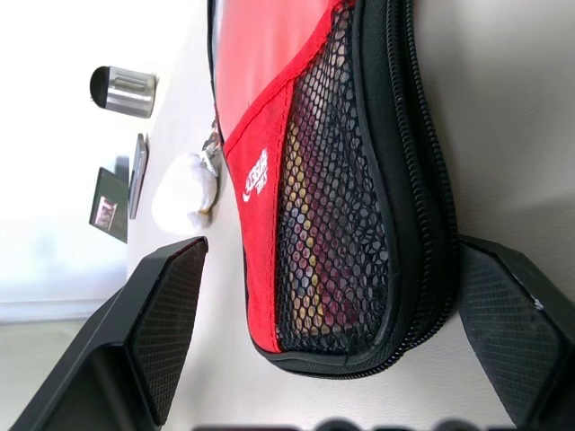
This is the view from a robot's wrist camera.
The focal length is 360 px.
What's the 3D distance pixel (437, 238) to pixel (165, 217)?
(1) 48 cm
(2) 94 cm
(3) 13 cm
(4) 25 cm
(4) 25 cm
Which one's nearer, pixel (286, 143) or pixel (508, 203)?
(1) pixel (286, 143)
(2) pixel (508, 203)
(2) pixel (508, 203)
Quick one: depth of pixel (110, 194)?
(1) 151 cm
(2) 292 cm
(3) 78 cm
(3) 78 cm
